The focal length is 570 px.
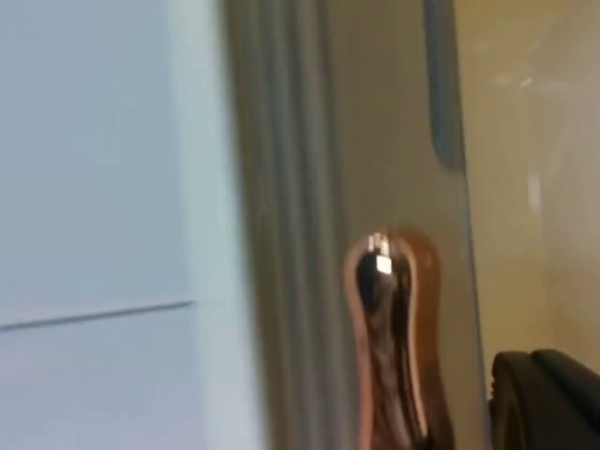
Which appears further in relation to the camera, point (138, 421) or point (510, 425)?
point (138, 421)

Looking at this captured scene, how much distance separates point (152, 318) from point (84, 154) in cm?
12.1

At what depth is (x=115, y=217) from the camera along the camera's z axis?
0.389 metres

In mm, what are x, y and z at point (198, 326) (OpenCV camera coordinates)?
(-78, 68, 426)

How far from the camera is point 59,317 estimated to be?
373 mm

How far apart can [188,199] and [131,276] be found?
6.8 cm

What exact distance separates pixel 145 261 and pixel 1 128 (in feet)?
0.397

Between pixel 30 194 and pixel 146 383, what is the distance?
149 mm

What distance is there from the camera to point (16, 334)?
359mm

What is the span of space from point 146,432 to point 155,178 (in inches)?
6.99

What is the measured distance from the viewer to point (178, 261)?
16.37 inches

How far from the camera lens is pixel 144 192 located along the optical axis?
0.399 meters

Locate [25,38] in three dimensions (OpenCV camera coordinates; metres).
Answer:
(-0.169, -0.120, 0.353)

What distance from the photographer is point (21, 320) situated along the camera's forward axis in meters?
0.361

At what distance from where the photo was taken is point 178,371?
1.371 ft

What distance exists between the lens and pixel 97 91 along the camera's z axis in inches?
14.91

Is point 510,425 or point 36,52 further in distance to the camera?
point 36,52

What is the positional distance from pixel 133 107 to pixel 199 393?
0.690ft

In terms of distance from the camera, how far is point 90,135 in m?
0.377

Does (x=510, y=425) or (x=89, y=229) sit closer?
(x=510, y=425)

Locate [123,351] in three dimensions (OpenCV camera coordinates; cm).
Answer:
(-12.3, 7.9, 39.5)
